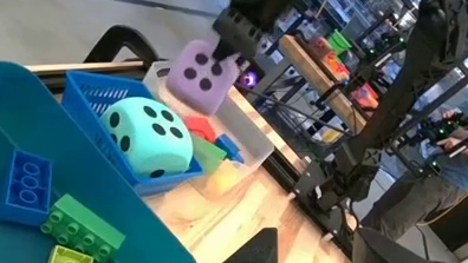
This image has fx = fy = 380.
As viewed by the camera, the teal dice located at (148, 131) sits, relative to the gripper fingers, on the left.
From the blue basket located at (96, 91), the jaws are off to the right as seen in the photo.
Considering only the image's vertical axis, the way the teal dice located at (148, 131) lies from the blue basket located at (96, 91) is down.
